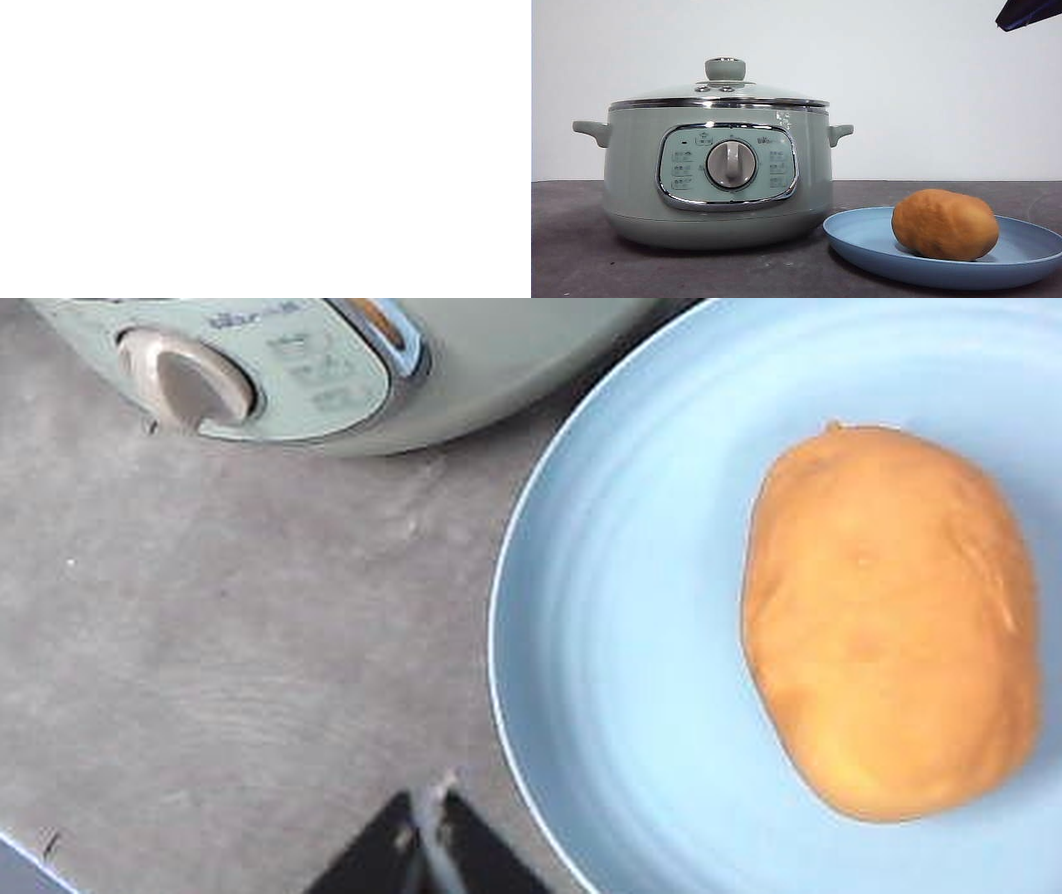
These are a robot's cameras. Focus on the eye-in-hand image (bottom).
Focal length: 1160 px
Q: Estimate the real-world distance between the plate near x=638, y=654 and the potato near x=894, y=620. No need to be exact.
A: 9 centimetres
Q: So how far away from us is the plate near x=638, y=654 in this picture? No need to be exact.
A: 32 centimetres
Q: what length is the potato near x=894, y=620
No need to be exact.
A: 9 centimetres
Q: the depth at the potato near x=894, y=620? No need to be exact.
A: 24 centimetres
